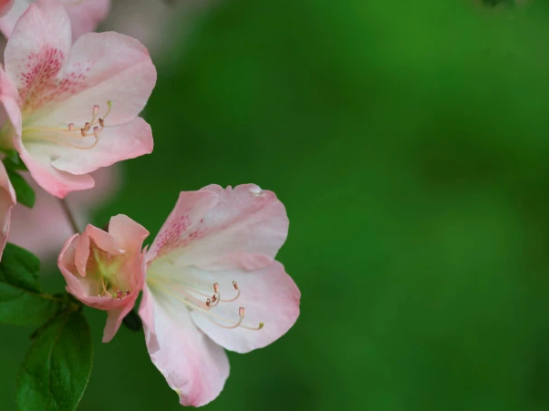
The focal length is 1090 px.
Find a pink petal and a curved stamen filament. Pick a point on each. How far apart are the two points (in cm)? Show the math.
Pink petal: pixel (222, 226), depth ≈ 26.0 cm
Curved stamen filament: pixel (205, 305), depth ≈ 26.4 cm
Gap across the image ≈ 2.0 cm
Depth gap = 26.4 - 26.0 = 0.4 cm
Distance = sqrt(gap across the image^2 + depth gap^2) = sqrt(2.0^2 + 0.4^2) = 2.0 cm
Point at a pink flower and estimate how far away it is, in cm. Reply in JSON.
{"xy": [216, 287], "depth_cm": 26.0}
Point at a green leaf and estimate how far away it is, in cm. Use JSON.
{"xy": [8, 291], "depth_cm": 25.2}
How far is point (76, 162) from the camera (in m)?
0.243
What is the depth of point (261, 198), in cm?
25.5
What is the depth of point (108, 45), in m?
0.252
